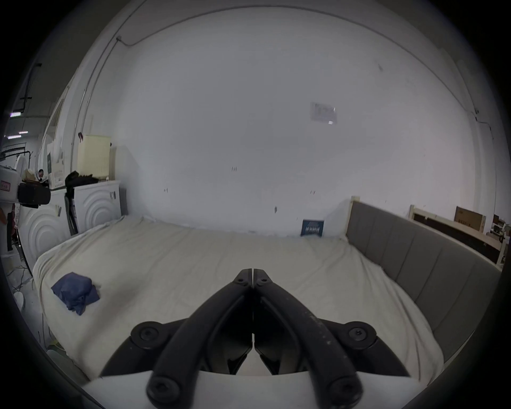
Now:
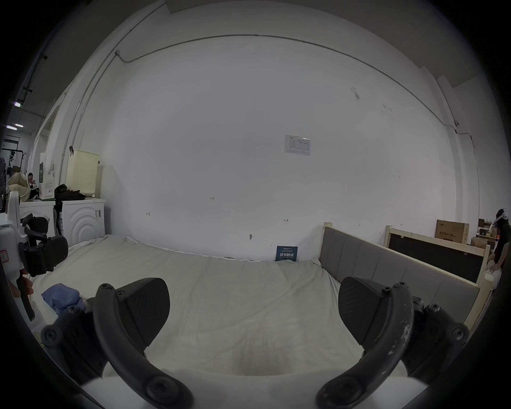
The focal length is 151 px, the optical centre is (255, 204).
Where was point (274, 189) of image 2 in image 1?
[300, 159]
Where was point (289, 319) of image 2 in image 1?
[324, 298]
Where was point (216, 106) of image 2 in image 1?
[234, 75]
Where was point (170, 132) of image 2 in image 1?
[186, 105]
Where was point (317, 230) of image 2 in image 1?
[344, 204]
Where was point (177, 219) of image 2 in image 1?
[197, 193]
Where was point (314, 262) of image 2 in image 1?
[341, 237]
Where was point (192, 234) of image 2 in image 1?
[213, 208]
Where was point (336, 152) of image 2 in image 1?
[362, 124]
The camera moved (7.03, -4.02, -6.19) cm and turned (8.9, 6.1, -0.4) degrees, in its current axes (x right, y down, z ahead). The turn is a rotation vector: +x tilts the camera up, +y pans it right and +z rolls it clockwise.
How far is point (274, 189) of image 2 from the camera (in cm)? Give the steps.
Same point in image 1: (300, 159)
Lens distortion: small
Without the rotation = (300, 159) rotated by (-8.9, -6.1, 0.4) degrees = (282, 185)
Shift in x = 282 − 274 = 8 px, too small to triangulate
Depth ≈ 119.5 cm
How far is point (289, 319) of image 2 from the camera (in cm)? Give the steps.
Same point in image 1: (324, 298)
Lens distortion: too large to triangulate
Depth ≈ 47.6 cm
